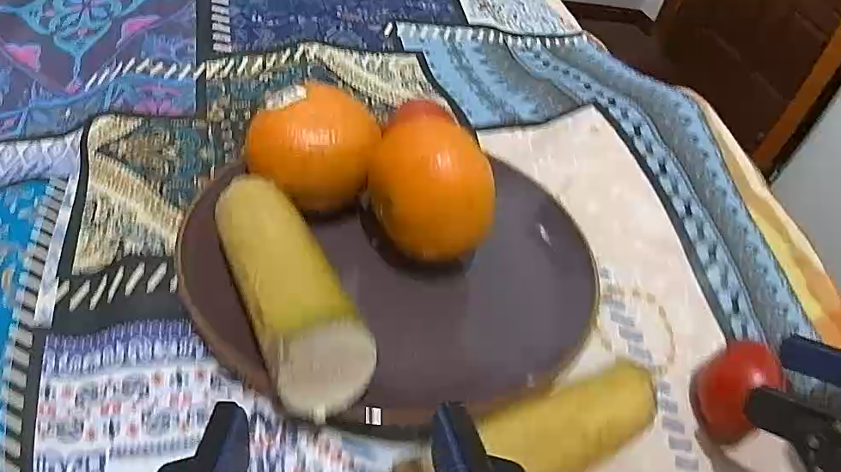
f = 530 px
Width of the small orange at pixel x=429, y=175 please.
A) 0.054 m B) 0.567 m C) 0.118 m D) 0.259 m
A
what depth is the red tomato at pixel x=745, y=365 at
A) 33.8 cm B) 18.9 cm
B
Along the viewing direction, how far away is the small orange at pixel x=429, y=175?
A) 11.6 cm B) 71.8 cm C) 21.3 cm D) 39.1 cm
C
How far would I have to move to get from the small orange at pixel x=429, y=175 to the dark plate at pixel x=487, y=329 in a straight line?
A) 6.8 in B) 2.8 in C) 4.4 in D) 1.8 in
B
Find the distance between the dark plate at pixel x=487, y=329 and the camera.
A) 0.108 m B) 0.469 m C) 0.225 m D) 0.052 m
C
